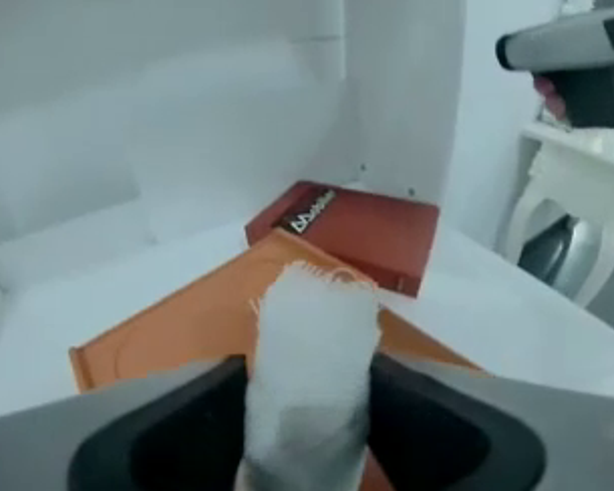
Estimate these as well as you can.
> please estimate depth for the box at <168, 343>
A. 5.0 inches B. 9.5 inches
B. 9.5 inches
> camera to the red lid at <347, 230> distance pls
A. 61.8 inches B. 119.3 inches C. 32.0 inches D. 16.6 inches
D. 16.6 inches
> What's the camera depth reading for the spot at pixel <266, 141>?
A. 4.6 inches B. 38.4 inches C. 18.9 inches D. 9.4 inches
C. 18.9 inches
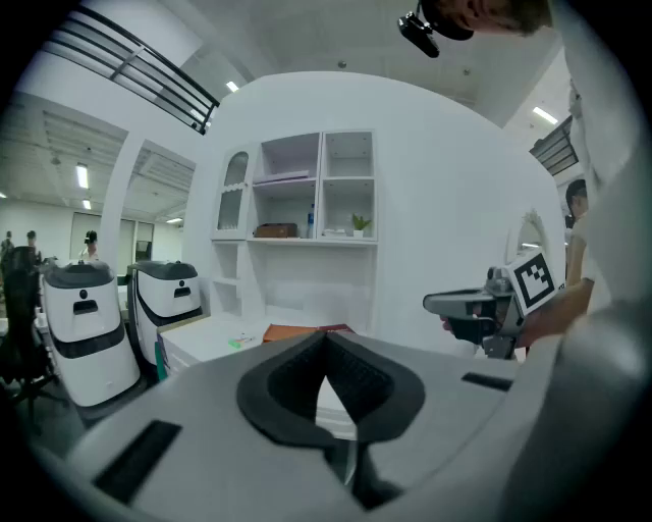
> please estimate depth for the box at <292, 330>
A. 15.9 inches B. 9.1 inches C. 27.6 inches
C. 27.6 inches
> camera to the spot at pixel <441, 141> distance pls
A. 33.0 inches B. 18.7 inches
A. 33.0 inches
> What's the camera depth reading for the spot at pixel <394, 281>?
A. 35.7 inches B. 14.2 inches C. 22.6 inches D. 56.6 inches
A. 35.7 inches
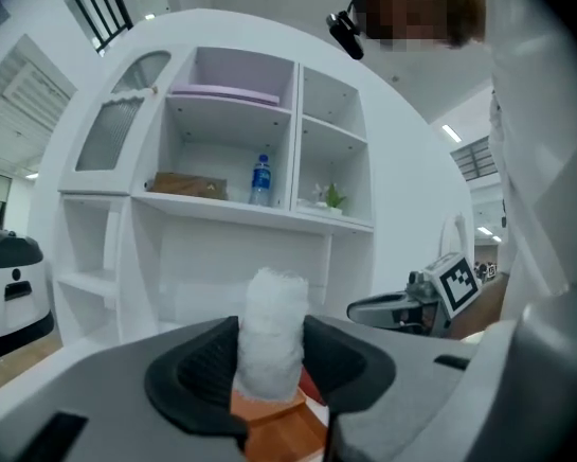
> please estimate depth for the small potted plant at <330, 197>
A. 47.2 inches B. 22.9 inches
B. 22.9 inches
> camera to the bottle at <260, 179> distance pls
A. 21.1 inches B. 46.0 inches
A. 21.1 inches
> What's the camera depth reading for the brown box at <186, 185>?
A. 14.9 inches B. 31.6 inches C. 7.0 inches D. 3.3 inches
A. 14.9 inches
